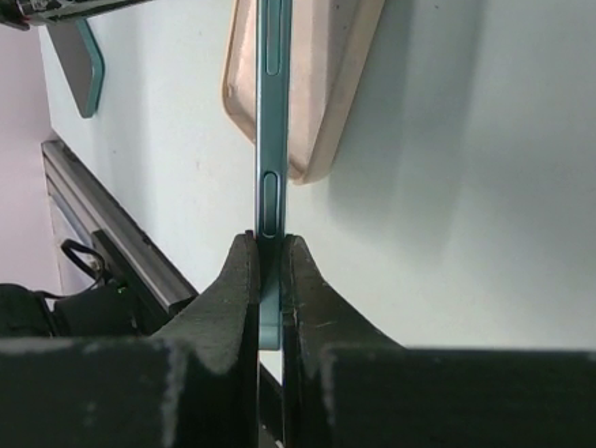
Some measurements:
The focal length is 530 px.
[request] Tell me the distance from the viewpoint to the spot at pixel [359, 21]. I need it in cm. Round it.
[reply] Roughly 18cm from the viewpoint.
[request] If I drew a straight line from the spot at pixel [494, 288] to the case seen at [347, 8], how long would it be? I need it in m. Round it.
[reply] Looks like 0.11m.
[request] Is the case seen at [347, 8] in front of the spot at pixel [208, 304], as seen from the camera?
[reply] No.
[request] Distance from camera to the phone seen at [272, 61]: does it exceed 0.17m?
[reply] No.
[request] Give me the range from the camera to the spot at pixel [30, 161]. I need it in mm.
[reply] Around 652mm.
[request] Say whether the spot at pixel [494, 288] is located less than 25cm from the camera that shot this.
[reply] Yes.
